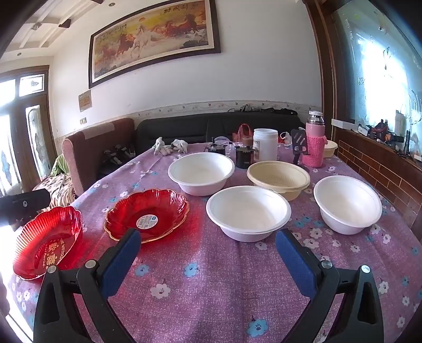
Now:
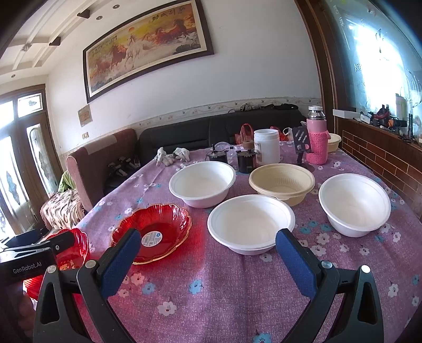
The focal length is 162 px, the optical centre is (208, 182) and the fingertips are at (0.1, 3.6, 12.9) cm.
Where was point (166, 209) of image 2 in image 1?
[163, 193]
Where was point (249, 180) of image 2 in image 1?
[247, 173]
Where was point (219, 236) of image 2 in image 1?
[218, 219]
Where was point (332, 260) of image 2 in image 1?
[324, 253]
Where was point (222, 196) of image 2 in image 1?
[220, 185]
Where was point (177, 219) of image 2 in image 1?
[175, 203]
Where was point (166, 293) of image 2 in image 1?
[160, 275]
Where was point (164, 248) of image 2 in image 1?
[159, 231]
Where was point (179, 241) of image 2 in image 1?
[176, 224]
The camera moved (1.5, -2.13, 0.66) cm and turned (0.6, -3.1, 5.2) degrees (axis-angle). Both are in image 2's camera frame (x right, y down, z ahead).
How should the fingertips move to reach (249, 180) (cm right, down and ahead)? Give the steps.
Same point in image 1: (247, 173)
Lens distortion: small
Without the rotation = (247, 173) rotated by (-0.6, 3.1, -5.2) degrees = (255, 171)
Parallax in y = 171 − 180 = -9 px, too small to triangulate
Estimated depth ≈ 32.9 cm
Right of the camera ≈ 8.6 cm
Down from the camera ≈ -0.3 cm
Offset = (right, down, depth) − fingertips = (8.6, -0.3, 32.9) − (0.1, 3.6, 12.9) = (8.5, -3.9, 20.0) cm
Between the fingers? no
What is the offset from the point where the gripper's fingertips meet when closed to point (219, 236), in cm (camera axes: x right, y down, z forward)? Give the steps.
Same point in image 1: (218, 219)
Lens distortion: too large to triangulate
Estimated depth ≈ 22.5 cm
Right of the camera ≈ 1.7 cm
Down from the camera ≈ 7.9 cm
Offset = (right, down, depth) − fingertips = (1.7, 7.9, 22.5) − (0.1, 3.6, 12.9) = (1.6, 4.3, 9.6) cm
Between the fingers? no
